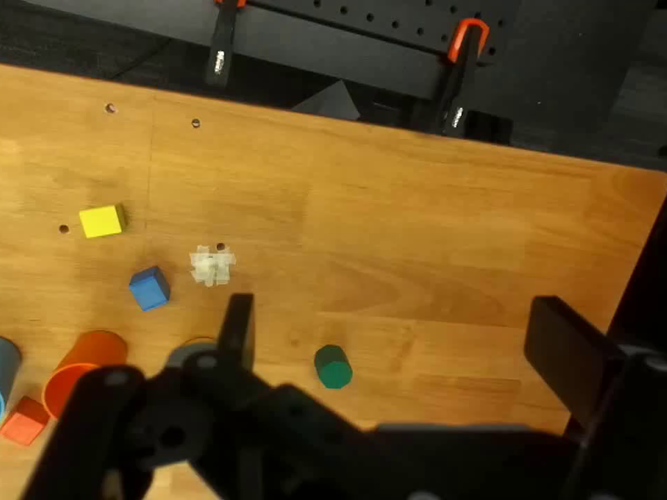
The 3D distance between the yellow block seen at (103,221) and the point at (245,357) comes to 41.2 centimetres.
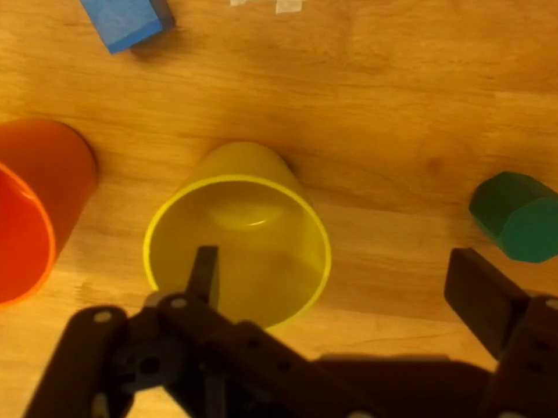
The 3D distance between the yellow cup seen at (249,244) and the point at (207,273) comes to 10.7 centimetres.
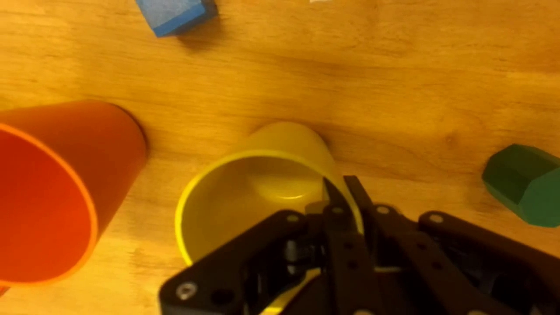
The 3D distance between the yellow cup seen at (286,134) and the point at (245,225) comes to 6.3 centimetres.
